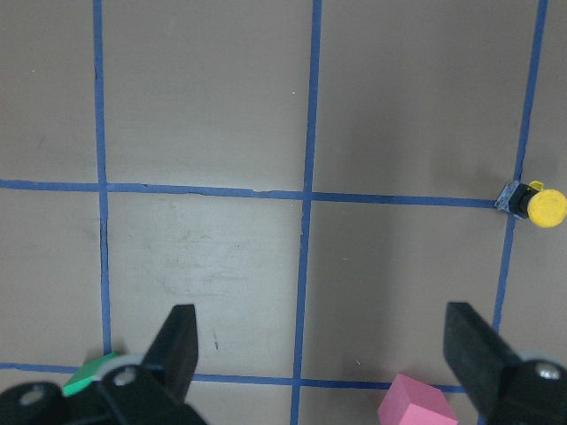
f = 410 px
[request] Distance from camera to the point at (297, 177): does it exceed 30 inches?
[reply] no
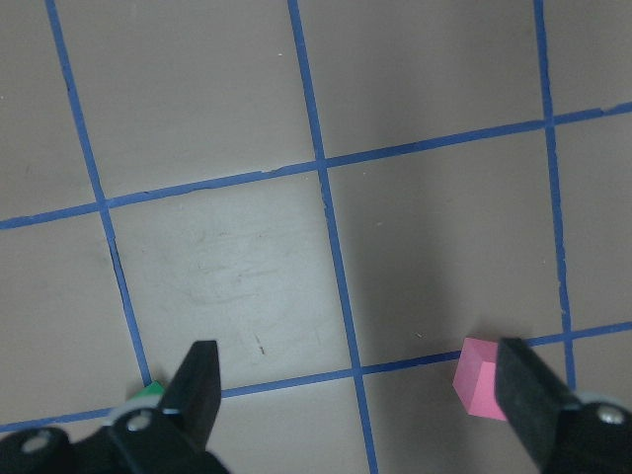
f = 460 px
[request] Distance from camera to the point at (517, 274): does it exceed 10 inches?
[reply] yes
